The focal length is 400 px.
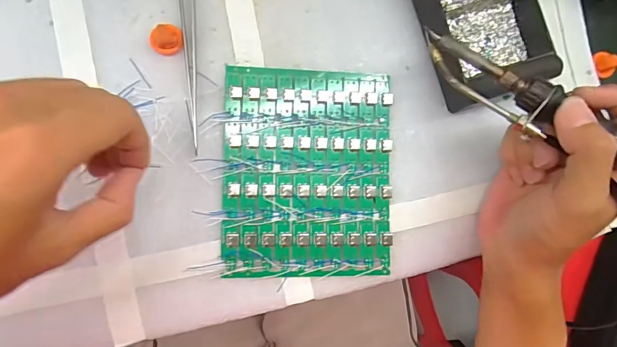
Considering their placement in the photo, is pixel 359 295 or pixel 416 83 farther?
pixel 359 295

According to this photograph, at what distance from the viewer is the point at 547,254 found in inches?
9.28

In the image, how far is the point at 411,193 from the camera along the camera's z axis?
0.285 meters

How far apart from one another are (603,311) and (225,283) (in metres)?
0.674

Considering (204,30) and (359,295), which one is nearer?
(204,30)

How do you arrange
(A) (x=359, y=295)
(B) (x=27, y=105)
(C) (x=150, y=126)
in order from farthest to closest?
(A) (x=359, y=295) > (C) (x=150, y=126) > (B) (x=27, y=105)

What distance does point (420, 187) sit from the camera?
0.938 feet

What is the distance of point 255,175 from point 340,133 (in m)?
0.066

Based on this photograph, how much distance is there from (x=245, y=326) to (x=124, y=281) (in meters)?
0.165

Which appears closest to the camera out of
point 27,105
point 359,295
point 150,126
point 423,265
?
point 27,105

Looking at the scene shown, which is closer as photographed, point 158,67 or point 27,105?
point 27,105

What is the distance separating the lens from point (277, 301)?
26.7 centimetres

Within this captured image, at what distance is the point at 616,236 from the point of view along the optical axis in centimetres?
62.1

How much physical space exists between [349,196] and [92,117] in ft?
0.551

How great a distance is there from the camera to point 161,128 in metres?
0.263

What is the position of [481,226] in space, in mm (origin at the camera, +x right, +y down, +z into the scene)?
(124, 38, 287)

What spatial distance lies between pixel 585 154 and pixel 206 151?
0.217m

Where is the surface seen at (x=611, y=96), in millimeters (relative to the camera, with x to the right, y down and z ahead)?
(163, -41, 215)

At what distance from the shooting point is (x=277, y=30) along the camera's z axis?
27.9 centimetres

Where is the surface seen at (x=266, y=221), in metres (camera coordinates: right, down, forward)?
(-0.028, 0.032, 0.267)

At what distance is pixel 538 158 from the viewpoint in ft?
0.795

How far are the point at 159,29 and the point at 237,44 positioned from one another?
5.0 centimetres

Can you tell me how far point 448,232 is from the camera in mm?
292
